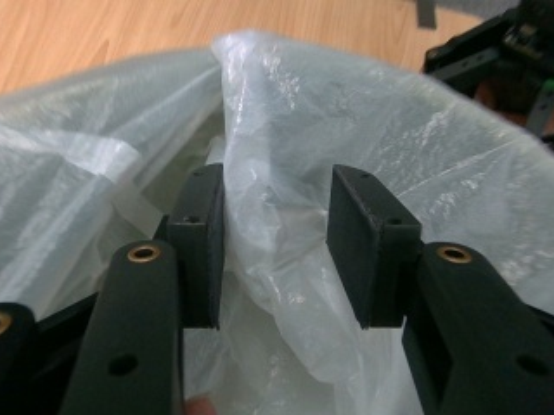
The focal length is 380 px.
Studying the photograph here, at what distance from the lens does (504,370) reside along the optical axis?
51 mm

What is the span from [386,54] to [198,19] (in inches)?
7.59

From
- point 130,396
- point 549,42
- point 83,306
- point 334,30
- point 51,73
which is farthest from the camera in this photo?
point 334,30

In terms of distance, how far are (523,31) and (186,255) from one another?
0.256m

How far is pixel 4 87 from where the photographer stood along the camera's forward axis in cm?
31.3

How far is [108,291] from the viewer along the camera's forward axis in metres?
0.062

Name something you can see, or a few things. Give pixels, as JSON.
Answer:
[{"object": "bag", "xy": [270, 173]}]

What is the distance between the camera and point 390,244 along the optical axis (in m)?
0.078

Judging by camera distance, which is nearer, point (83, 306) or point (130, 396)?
point (130, 396)

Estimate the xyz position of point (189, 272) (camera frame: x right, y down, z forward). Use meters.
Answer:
(-0.019, 0.014, 0.078)

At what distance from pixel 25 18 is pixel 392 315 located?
0.424m

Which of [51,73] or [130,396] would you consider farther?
[51,73]

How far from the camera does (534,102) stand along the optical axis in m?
0.240

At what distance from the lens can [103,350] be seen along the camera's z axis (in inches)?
1.99

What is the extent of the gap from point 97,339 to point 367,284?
55mm

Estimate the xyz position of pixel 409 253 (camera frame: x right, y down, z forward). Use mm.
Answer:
(27, 10, 79)

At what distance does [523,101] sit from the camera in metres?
0.255

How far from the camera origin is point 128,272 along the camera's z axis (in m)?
0.067
